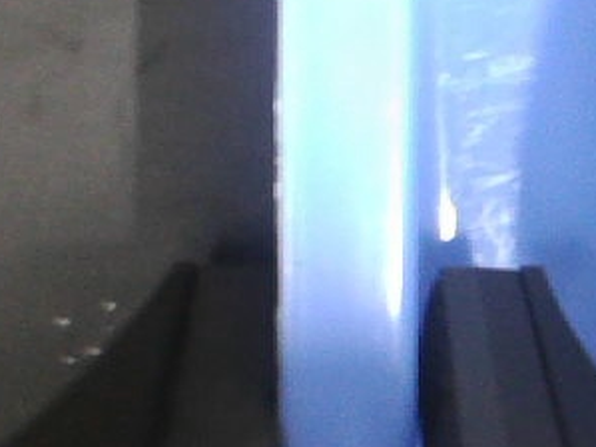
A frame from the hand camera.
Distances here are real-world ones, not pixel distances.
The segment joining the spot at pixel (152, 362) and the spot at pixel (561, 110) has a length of 6.8 cm.
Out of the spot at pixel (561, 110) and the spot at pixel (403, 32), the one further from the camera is the spot at pixel (561, 110).
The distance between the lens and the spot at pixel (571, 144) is 13.1 cm.
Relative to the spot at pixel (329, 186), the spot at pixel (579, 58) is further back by 3.3 cm.
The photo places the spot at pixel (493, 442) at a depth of 8.3 cm.
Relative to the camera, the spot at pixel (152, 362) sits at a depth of 9.1 cm.
